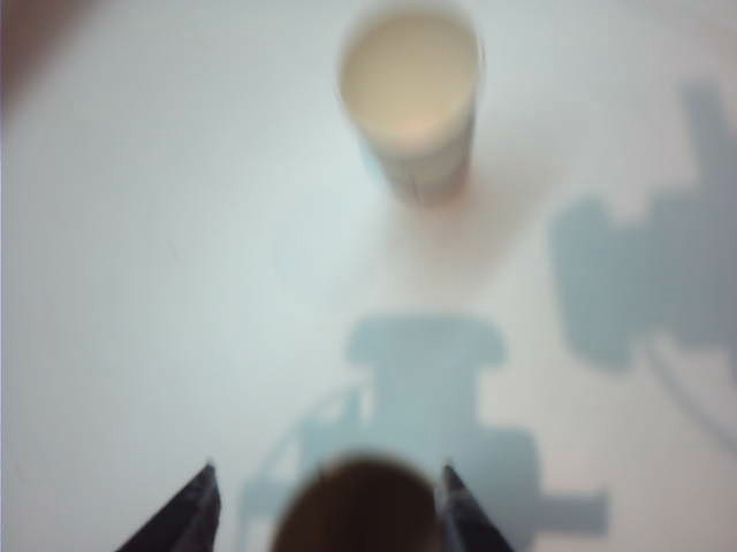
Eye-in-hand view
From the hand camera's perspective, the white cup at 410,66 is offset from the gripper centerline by 4 centimeters up.
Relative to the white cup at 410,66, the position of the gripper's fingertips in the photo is lower.
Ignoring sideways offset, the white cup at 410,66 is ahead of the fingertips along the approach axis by 24 centimeters.
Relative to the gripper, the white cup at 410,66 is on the right.
